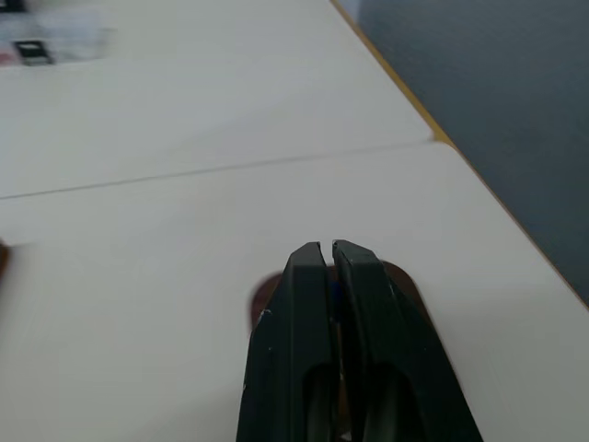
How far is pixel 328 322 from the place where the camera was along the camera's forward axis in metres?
0.064

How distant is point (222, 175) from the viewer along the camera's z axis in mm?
259

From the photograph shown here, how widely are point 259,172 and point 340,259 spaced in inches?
7.41

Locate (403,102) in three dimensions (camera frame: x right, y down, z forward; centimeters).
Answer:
(10.5, -10.9, 33.0)

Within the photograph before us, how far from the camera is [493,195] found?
25.7 cm

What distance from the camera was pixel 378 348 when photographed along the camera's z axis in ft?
0.194

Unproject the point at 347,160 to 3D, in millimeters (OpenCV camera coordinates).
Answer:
(45, -46, 277)

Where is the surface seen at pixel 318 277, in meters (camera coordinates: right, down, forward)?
(0.006, 0.011, 0.072)

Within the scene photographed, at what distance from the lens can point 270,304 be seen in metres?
0.073

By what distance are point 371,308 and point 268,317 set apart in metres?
0.019

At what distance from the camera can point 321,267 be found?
75 mm

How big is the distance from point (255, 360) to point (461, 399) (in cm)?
3.4

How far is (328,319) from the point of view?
0.211ft

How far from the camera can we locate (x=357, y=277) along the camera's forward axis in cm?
7.2

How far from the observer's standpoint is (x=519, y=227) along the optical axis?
238 mm
